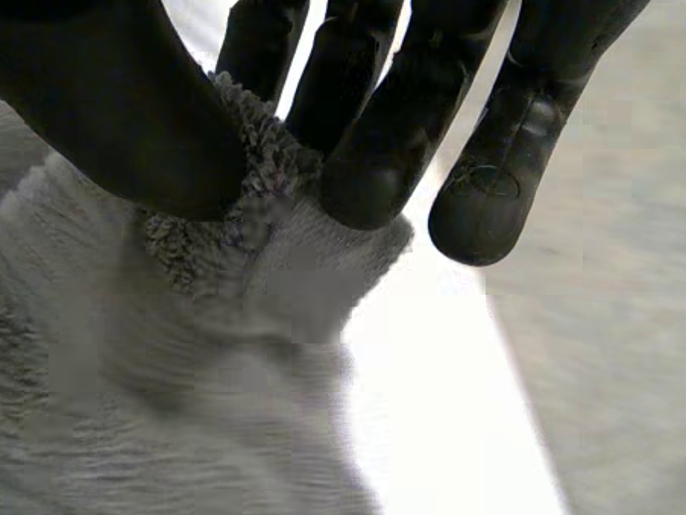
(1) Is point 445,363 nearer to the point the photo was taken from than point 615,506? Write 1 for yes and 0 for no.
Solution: 1
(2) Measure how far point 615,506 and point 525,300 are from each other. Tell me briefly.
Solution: Point 615,506 and point 525,300 sit about 22cm from each other.
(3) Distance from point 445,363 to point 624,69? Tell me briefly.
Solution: Taking depth into account, point 624,69 and point 445,363 are 43cm apart.
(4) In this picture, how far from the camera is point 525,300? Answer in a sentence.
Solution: From the look of it, point 525,300 is 67cm from the camera.
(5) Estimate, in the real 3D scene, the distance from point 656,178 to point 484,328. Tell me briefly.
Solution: The estimated distance from point 484,328 to point 656,178 is 23cm.
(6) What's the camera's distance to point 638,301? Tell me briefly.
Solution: The z-distance from the camera to point 638,301 is 61cm.
